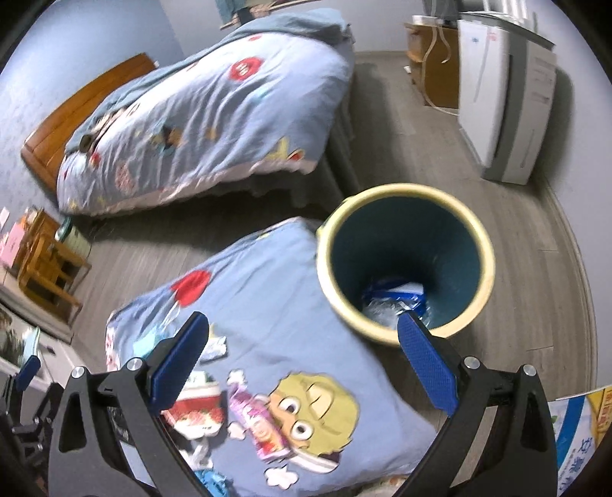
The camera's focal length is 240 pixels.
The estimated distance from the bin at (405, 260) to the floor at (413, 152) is 56.2 cm.
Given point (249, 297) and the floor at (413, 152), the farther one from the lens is the floor at (413, 152).
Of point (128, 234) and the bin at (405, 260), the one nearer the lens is the bin at (405, 260).
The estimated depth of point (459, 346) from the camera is 41.6 cm.
